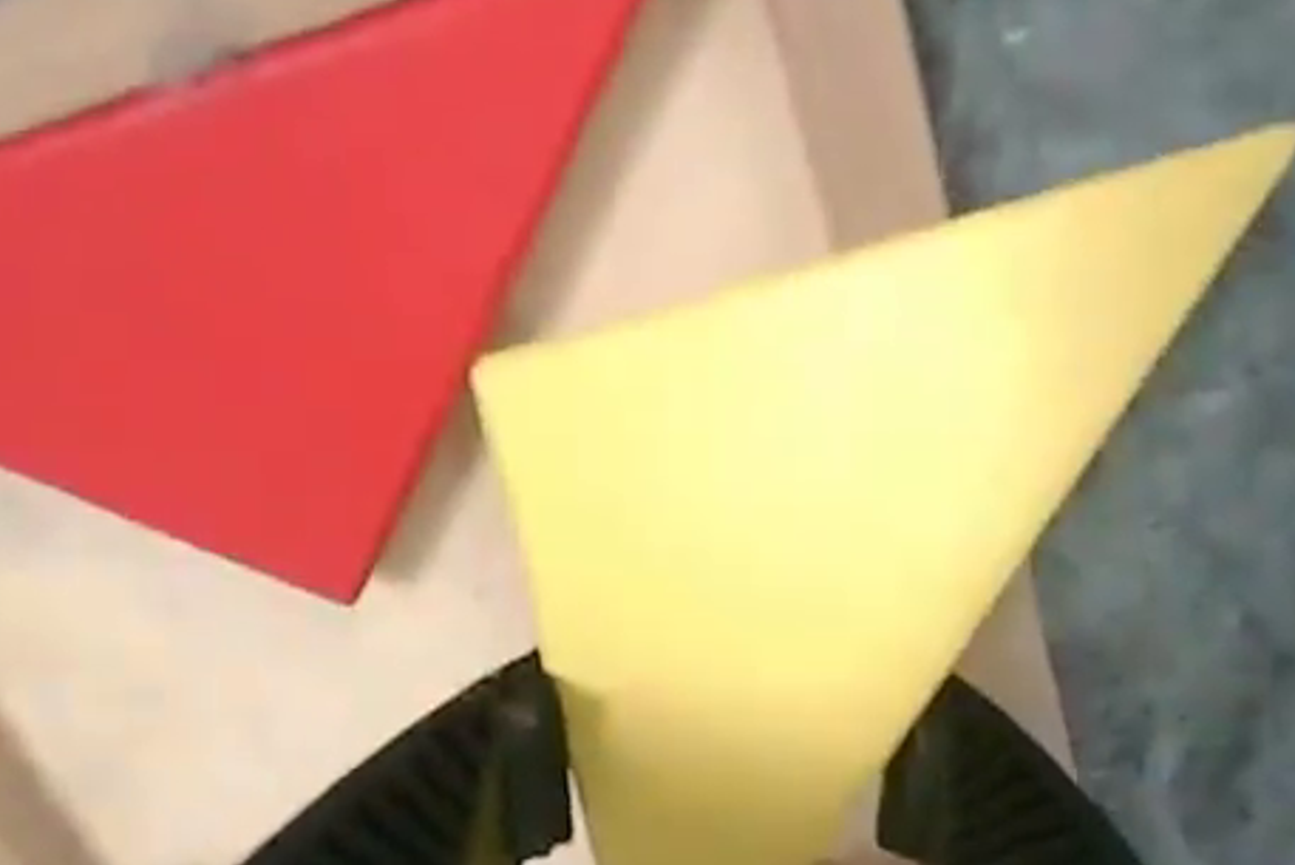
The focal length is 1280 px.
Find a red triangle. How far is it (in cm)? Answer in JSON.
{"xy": [199, 304], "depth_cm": 12.3}
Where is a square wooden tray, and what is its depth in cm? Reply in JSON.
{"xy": [92, 707], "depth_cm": 14.5}
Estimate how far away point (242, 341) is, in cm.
12.5
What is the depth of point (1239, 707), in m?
0.153
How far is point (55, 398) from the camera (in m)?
0.127
